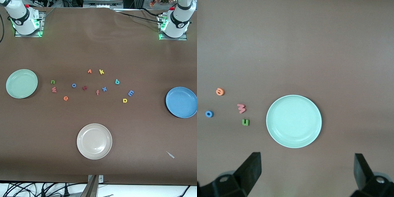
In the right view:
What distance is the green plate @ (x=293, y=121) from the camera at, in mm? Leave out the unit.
587
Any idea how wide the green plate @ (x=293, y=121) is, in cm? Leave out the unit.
20.0
